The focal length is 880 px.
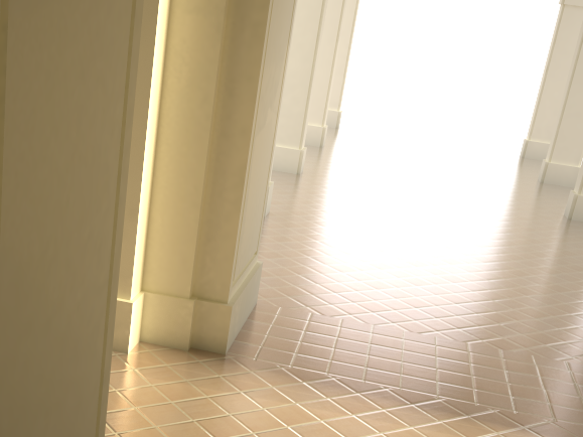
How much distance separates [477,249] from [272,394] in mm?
6450

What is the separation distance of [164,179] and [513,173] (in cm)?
1431

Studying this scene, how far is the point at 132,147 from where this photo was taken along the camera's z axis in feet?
21.6

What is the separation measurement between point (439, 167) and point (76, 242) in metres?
16.5

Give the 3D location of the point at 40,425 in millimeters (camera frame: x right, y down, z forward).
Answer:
(-935, 765, 3166)

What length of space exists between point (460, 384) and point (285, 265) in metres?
3.23

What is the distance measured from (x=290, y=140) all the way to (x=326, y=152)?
3240 millimetres

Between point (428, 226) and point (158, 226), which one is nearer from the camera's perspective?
point (158, 226)

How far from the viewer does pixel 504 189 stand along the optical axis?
17.7 meters

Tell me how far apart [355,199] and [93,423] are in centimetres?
1090

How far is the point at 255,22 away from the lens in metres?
6.69

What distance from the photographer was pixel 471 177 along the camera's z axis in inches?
732

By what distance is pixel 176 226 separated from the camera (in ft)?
22.9

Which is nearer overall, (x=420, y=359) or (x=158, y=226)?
(x=158, y=226)

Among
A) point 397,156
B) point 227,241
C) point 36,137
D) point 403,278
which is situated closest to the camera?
point 36,137

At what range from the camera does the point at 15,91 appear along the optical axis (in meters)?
2.56

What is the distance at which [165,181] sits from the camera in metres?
6.91

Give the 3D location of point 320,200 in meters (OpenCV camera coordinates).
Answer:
(0.44, -0.26, 14.02)

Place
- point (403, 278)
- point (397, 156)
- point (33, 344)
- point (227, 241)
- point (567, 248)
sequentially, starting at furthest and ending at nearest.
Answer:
point (397, 156) → point (567, 248) → point (403, 278) → point (227, 241) → point (33, 344)

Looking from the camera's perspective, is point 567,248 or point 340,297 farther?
point 567,248

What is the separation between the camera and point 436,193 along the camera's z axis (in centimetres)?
1614

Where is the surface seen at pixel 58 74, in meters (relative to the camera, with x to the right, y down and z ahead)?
(-0.74, -0.46, 2.87)

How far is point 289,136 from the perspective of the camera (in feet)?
52.3
